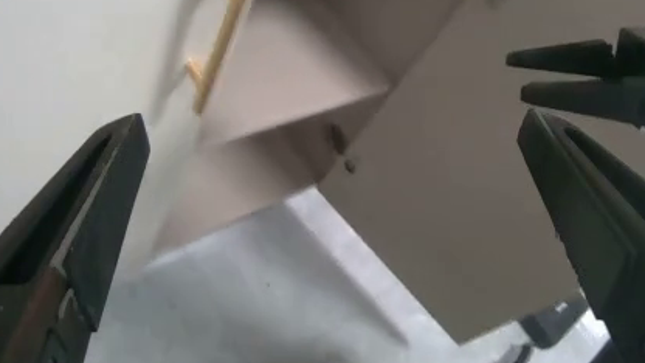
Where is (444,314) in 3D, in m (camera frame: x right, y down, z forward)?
(0.221, 0.241, 0.945)

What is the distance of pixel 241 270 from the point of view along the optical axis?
0.961 metres

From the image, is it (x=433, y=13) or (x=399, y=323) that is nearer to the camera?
(x=433, y=13)

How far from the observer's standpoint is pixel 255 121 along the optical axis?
0.627m

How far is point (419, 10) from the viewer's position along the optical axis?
73.1 cm

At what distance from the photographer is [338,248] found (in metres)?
1.092

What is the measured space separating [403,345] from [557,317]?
42.9 cm

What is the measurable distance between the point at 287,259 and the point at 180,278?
0.222 meters

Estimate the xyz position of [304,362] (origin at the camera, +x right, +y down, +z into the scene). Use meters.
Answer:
(-0.034, 0.325, 0.925)

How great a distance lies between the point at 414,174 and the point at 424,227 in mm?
99

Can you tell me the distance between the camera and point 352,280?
1.066 metres

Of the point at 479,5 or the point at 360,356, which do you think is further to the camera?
the point at 360,356

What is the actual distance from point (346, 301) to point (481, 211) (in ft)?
1.192

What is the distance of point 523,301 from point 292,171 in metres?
0.469

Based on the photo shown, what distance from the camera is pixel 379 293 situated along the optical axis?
1072 mm

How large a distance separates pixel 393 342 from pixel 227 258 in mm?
370

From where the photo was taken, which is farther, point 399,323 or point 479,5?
point 399,323

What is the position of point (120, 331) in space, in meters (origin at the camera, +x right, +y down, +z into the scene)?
(-0.326, 0.240, 0.805)

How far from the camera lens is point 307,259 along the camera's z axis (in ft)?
3.424

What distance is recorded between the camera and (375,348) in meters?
1.002

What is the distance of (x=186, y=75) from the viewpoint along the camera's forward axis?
0.450 meters
